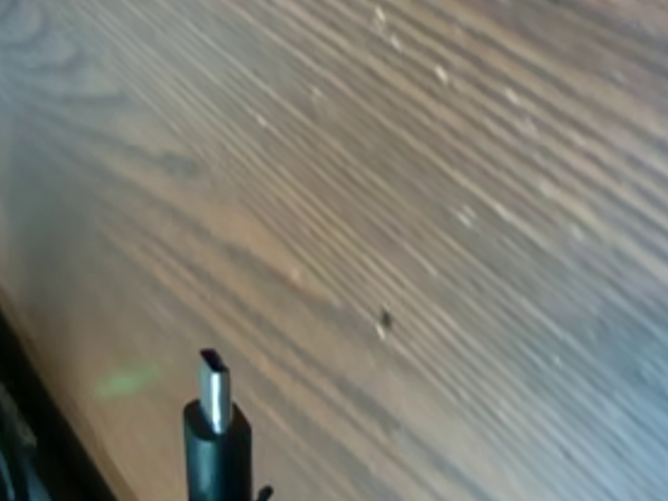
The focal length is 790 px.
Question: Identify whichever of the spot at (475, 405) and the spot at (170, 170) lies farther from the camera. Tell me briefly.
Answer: The spot at (170, 170) is deeper.

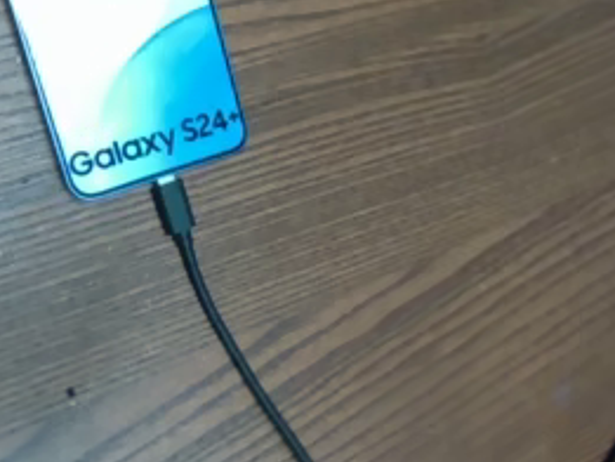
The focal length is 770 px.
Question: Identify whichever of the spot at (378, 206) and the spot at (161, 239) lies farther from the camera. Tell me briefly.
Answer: The spot at (378, 206) is deeper.

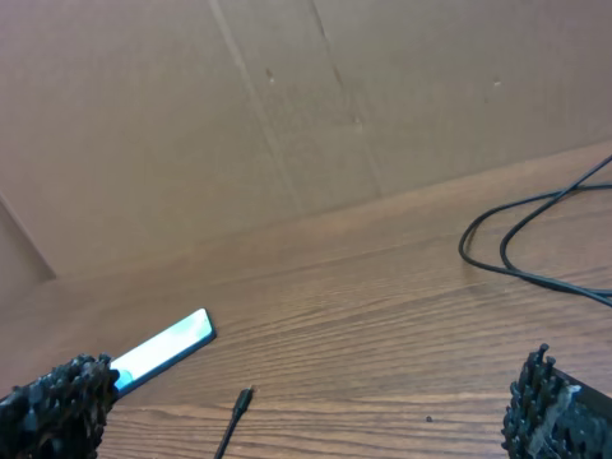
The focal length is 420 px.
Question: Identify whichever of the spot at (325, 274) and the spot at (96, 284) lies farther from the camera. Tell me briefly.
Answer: The spot at (96, 284) is deeper.

